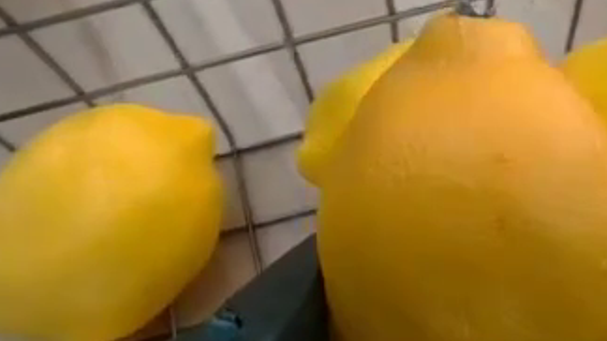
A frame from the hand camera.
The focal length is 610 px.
Under 9 cm from the camera, the orange-yellow lemon @ (480,240)? If something is missing from the image, reply "not visible". yes
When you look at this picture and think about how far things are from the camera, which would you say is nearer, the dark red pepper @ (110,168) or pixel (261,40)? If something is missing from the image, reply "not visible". not visible
Give the depth of pixel (401,15) relative to the camera. (Unit: cm) A rough figure will do. 19 cm
